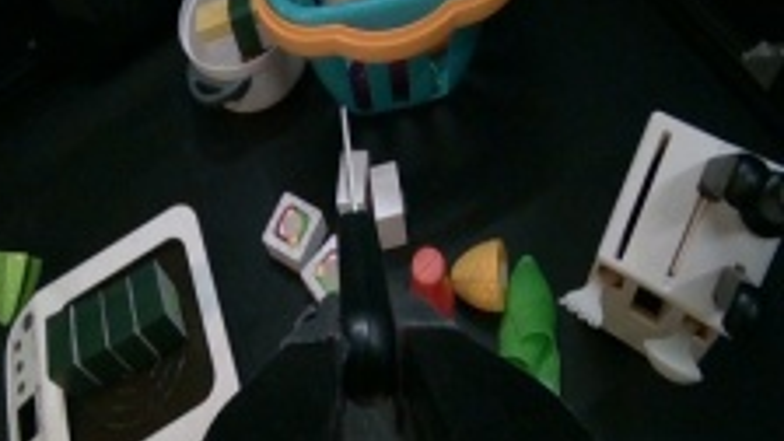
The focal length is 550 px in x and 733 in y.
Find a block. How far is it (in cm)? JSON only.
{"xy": [295, 229], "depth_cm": 41.9}
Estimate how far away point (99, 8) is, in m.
0.53
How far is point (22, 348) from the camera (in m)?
0.43
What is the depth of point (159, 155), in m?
0.51
